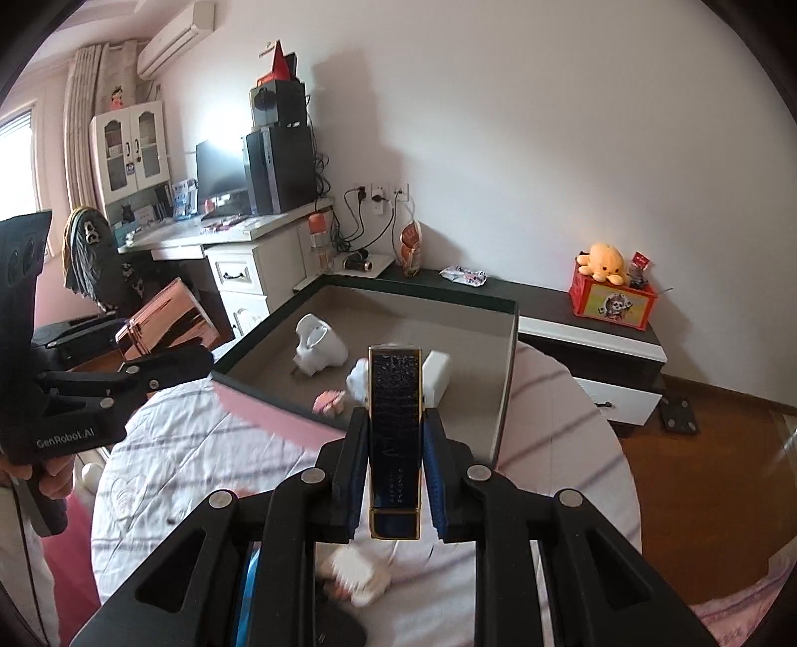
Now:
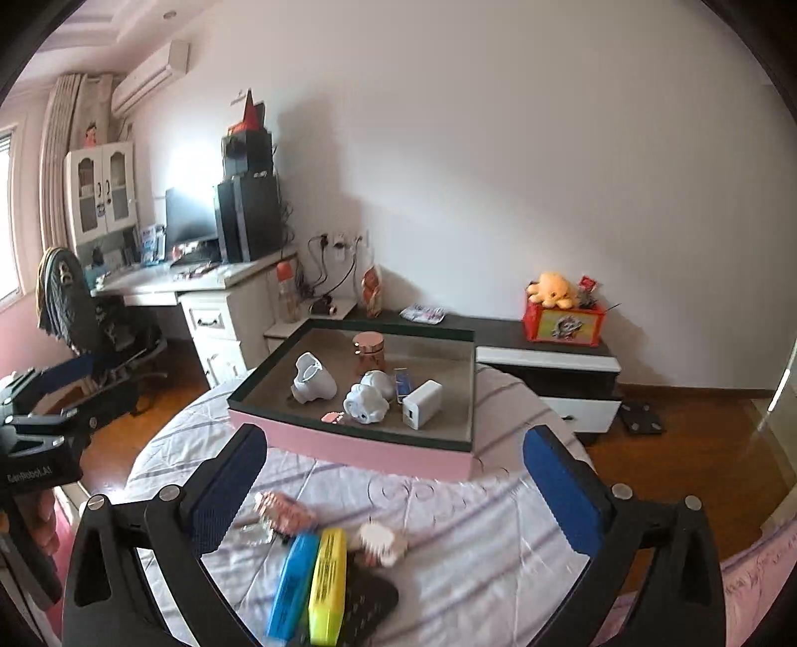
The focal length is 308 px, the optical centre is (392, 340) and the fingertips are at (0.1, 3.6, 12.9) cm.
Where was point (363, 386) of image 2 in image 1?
[369, 364]
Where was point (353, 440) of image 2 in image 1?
[340, 433]
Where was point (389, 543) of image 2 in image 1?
[365, 578]
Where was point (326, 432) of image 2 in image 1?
[310, 420]
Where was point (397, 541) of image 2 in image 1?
[377, 575]
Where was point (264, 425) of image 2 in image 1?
[249, 402]
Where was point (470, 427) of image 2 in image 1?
[500, 424]
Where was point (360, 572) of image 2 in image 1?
[328, 604]
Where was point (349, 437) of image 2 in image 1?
[336, 429]
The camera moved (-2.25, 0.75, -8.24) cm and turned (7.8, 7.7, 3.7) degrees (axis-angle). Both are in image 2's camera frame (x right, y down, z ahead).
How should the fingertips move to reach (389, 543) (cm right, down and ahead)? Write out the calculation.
Same point in image 1: (365, 578)
Lens distortion: too large to triangulate
Depth by eye ≈ 20.6 cm
Right of the camera ≈ -0.3 cm
Down from the camera ≈ 16.1 cm
From the fingertips = (right, down, depth) - fingertips = (-0.3, 16.1, 20.6) - (0.1, 3.6, 12.9) = (-0.4, 12.5, 7.7) cm
Between the fingers? no
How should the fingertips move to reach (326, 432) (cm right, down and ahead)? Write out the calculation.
Same point in image 1: (310, 420)
Lens distortion: small
Without the rotation = (310, 420) rotated by (-7.8, -7.7, -3.7) degrees = (266, 479)
Shift in x = 266 - 326 = -60 px
Pixels from centre = 266 - 392 = -126 px
Depth = (focal length * move right - pixels from centre * move ahead) / shift = (308 * (-2.25) - (-126) * (-8.24)) / (-60) = (-693 - 1038.24) / (-60) = -1731.24 / (-60) = 28.9 cm
Right of the camera ≈ -6.5 cm
Down from the camera ≈ 9.0 cm
From the fingertips = (right, down, depth) - fingertips = (-6.5, 9.0, 28.9) - (0.1, 3.6, 12.9) = (-6.6, 5.4, 16.0) cm
Between the fingers? no
